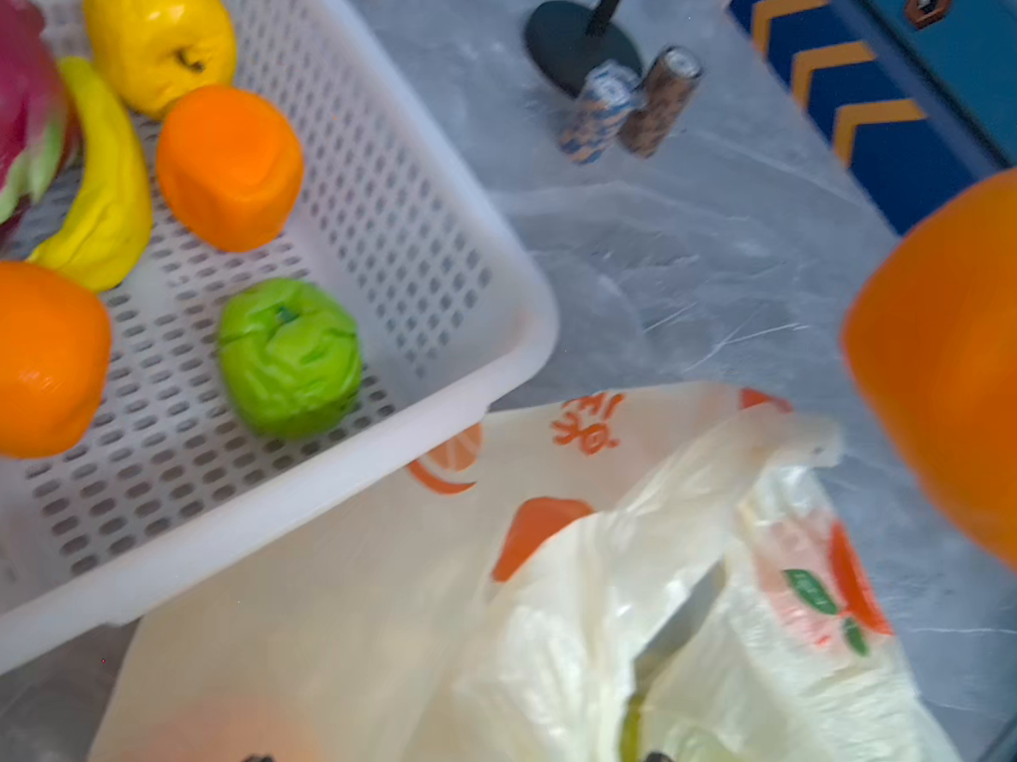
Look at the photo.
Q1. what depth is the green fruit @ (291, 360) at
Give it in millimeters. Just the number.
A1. 247

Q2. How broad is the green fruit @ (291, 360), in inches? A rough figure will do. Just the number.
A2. 2

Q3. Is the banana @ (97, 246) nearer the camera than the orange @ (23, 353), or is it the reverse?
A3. orange

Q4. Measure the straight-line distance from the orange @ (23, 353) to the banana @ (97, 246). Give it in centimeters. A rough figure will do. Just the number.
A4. 9

